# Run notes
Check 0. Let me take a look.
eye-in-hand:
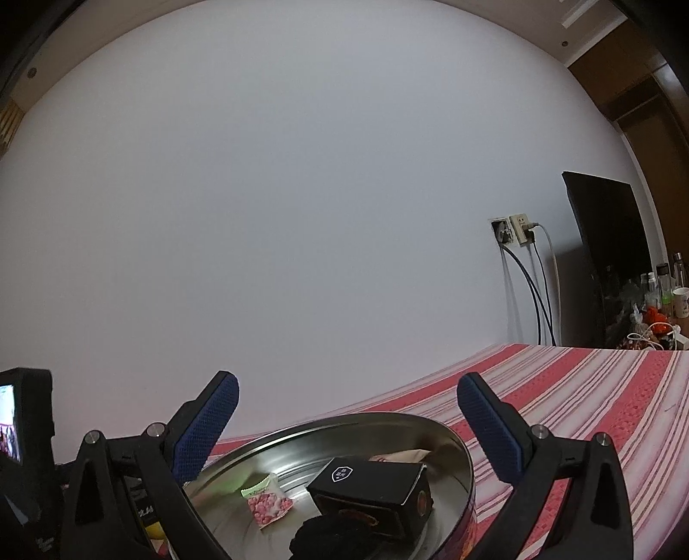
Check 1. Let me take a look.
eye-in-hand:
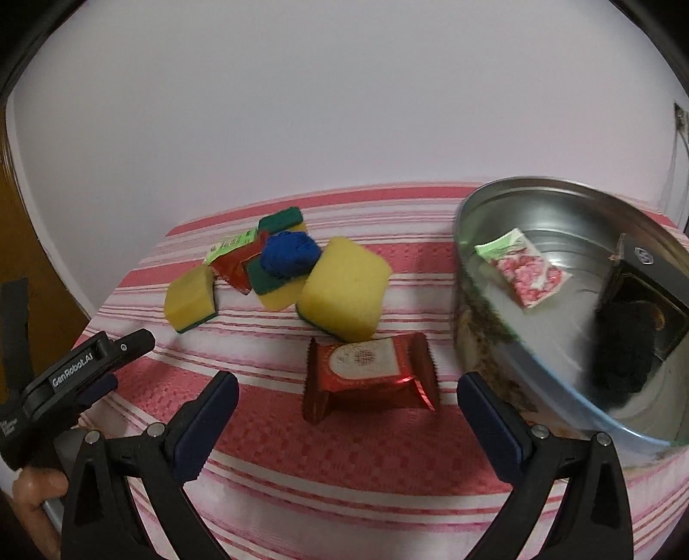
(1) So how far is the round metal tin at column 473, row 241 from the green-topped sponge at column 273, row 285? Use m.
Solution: about 0.18 m
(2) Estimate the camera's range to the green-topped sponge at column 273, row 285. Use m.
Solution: about 0.23 m
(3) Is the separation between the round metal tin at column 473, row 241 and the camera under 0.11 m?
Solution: nope
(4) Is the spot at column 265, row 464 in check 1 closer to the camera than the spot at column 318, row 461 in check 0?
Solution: yep
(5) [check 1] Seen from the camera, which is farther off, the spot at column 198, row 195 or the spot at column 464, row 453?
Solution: the spot at column 198, row 195
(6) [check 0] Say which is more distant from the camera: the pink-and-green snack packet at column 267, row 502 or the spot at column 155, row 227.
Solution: the spot at column 155, row 227
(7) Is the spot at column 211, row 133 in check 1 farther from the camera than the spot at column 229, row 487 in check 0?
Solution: yep
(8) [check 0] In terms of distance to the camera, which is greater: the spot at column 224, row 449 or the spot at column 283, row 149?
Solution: the spot at column 283, row 149
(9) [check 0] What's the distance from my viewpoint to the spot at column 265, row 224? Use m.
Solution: about 0.51 m
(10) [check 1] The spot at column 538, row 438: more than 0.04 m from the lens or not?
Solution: yep
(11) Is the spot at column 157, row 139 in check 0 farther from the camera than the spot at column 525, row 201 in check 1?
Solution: yep
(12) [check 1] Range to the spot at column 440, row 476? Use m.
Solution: about 0.11 m
